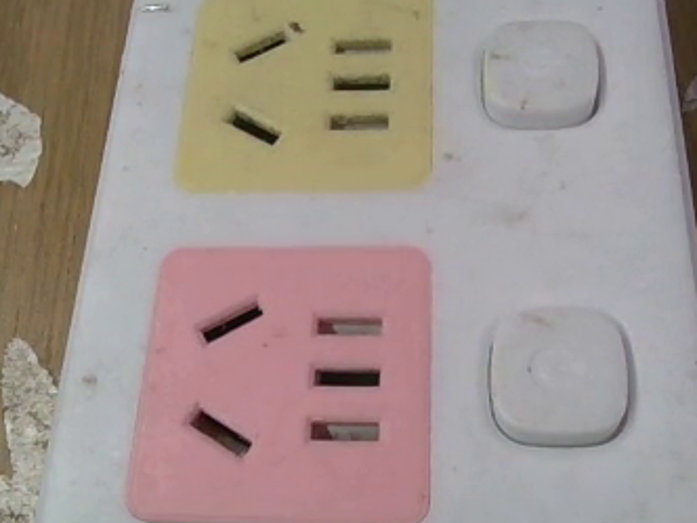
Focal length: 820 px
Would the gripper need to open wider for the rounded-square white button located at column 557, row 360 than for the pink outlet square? No
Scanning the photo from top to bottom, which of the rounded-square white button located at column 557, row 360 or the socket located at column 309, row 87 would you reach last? The rounded-square white button
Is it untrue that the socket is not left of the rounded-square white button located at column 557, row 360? Yes
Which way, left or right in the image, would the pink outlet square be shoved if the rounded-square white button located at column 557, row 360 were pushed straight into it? Left
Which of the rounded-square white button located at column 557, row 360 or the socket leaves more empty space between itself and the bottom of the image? The socket
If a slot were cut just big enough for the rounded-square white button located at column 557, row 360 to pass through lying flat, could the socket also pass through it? No
